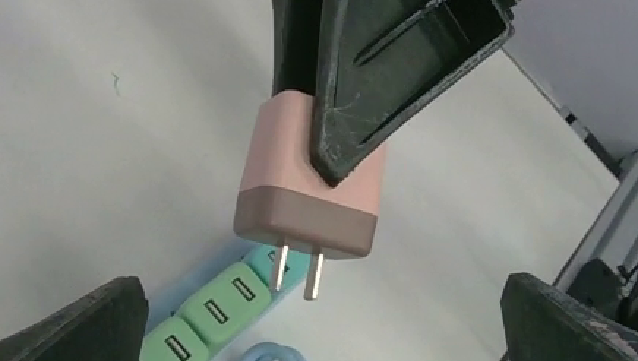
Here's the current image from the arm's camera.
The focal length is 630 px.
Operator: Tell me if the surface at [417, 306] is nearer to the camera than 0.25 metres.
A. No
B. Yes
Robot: A
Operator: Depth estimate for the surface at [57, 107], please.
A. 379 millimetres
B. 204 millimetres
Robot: A
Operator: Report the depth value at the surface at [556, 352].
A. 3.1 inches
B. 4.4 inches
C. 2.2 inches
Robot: B
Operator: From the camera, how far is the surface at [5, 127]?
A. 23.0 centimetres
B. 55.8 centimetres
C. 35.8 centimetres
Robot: C
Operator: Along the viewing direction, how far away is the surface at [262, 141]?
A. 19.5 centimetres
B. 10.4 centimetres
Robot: A
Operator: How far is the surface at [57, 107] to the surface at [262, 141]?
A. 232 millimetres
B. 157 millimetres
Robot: A
